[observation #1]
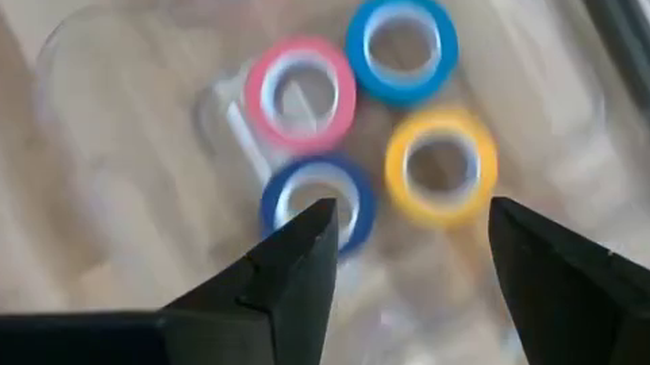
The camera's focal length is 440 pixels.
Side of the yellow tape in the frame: right.
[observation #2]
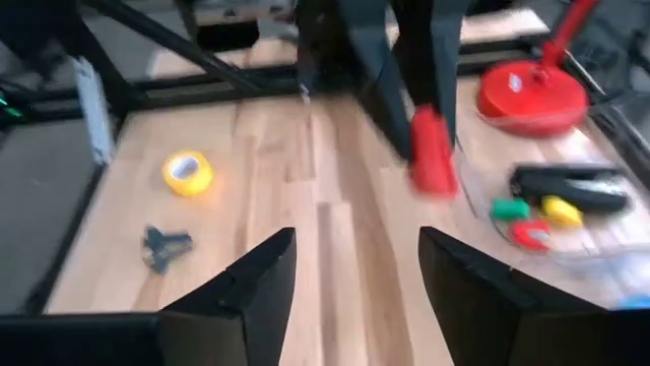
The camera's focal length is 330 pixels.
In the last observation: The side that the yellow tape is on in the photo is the left.
